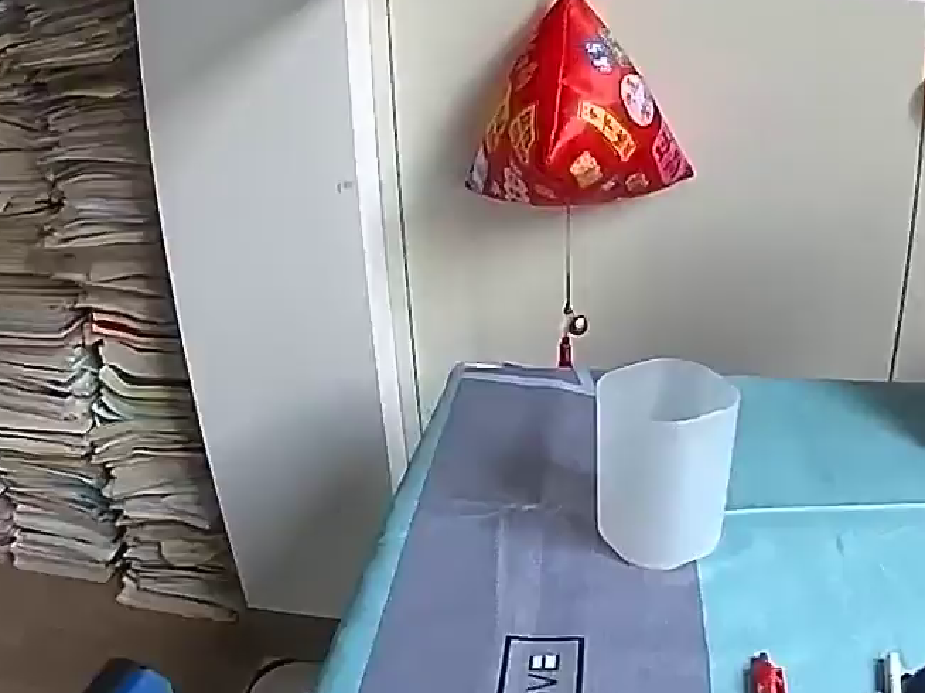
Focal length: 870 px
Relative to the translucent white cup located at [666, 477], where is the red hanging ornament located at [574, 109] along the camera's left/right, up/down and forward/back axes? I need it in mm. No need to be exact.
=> left: 40; up: 276; forward: 219
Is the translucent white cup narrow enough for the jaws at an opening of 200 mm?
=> Yep
